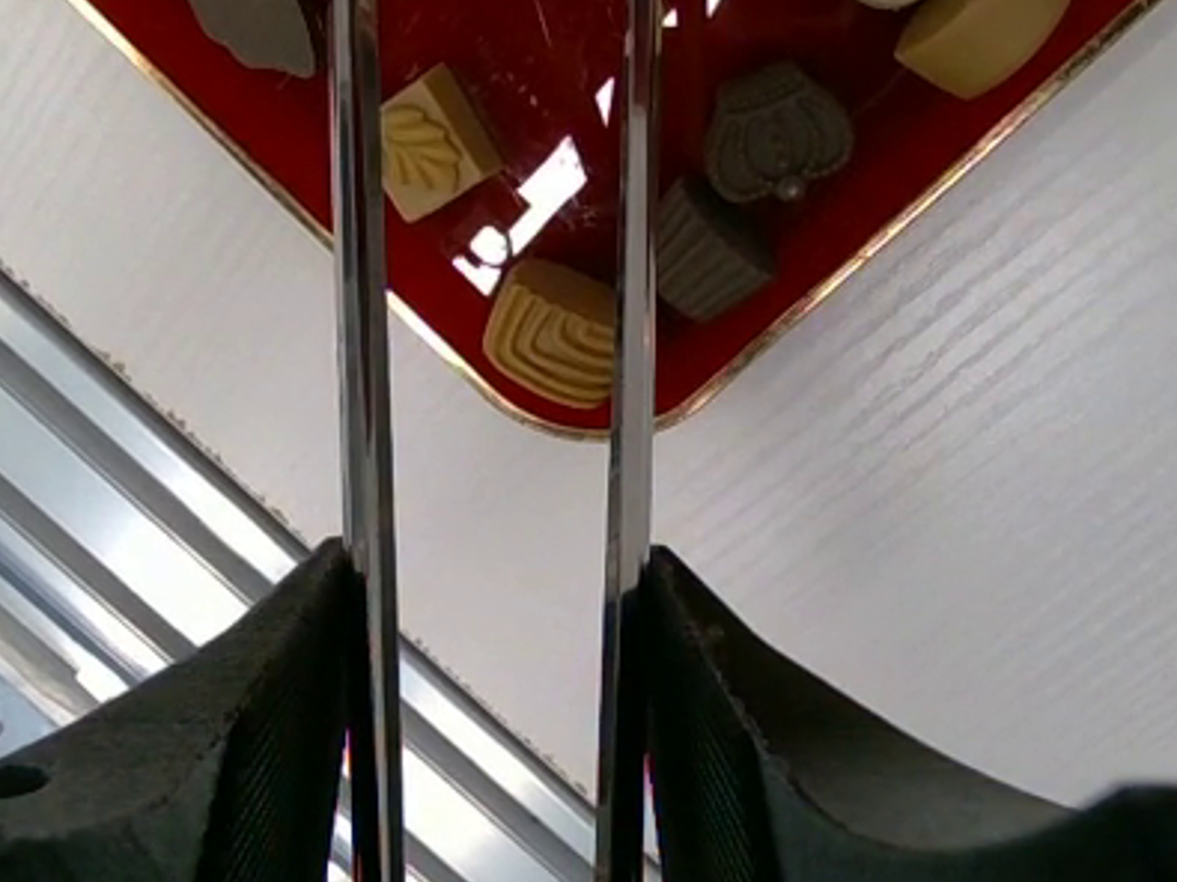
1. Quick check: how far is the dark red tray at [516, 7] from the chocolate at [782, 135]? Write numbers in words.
six centimetres
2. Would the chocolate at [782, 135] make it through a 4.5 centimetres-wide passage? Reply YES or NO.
YES
